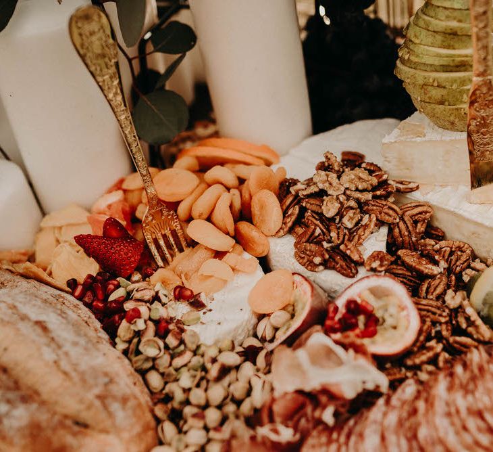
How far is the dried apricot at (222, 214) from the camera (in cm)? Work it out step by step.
Edge pixels: (226, 192), (231, 236)
Actual span: about 3.2 cm
Span in the image = sqrt((231 - 226)^2 + (236 - 192)^2) = 44 px
Focal length: about 620 px
Depth = focal length * actual span / span in the image = 620 * 3.2 / 44 = 45.1 cm
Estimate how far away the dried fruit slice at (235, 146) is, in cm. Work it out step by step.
Edge pixels: (203, 139), (278, 161)
Actual span: about 6.5 cm
Span in the image = sqrt((278 - 203)^2 + (161 - 139)^2) = 78 px
Depth = focal length * actual span / span in the image = 620 * 6.5 / 78 = 51.7 cm
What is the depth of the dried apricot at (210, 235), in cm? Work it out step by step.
Edge pixels: (188, 223), (231, 248)
Actual span: about 3.5 cm
Span in the image = sqrt((231 - 188)^2 + (248 - 223)^2) = 50 px
Depth = focal length * actual span / span in the image = 620 * 3.5 / 50 = 43.4 cm
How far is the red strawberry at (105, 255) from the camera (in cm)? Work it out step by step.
Edge pixels: (75, 242), (143, 250)
Actual span: about 4.8 cm
Span in the image = sqrt((143 - 75)^2 + (250 - 242)^2) = 68 px
Depth = focal length * actual span / span in the image = 620 * 4.8 / 68 = 43.8 cm
